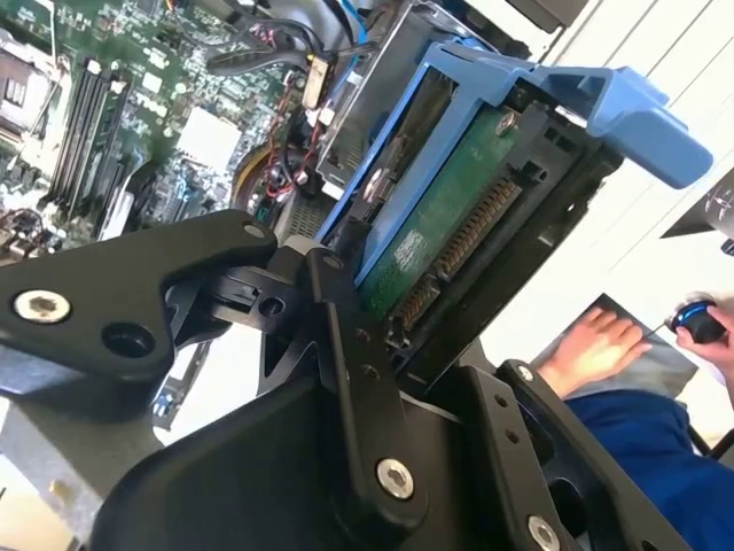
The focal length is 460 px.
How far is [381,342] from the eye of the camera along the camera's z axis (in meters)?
0.092

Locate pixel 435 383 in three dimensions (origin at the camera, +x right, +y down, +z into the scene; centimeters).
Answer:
(1.7, 2.7, 11.2)

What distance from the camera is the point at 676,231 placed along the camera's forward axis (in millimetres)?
521

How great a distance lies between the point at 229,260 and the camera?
99mm

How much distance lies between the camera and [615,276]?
500mm

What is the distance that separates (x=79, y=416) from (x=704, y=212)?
58.9cm

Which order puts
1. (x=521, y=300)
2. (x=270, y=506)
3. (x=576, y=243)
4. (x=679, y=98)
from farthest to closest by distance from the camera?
(x=521, y=300) > (x=576, y=243) > (x=679, y=98) > (x=270, y=506)

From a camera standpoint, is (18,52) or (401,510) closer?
(401,510)

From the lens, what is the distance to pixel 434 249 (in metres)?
0.104

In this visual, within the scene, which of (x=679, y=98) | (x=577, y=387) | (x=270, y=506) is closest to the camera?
(x=270, y=506)

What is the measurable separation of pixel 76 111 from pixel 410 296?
40.2 centimetres

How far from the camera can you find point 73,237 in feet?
1.457

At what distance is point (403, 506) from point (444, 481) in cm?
2.1

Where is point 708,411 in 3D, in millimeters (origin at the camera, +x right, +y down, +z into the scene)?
(679, 273, 889)

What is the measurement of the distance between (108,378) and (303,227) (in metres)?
0.290

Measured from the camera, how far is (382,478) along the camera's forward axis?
63mm

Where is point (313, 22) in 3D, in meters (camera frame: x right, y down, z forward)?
(-0.042, -0.204, 0.367)

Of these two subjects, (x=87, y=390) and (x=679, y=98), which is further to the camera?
(x=679, y=98)

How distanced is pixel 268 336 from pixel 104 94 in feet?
1.160

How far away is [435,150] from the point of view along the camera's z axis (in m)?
0.120

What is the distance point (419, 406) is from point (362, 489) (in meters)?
0.036

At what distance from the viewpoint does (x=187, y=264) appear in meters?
0.087
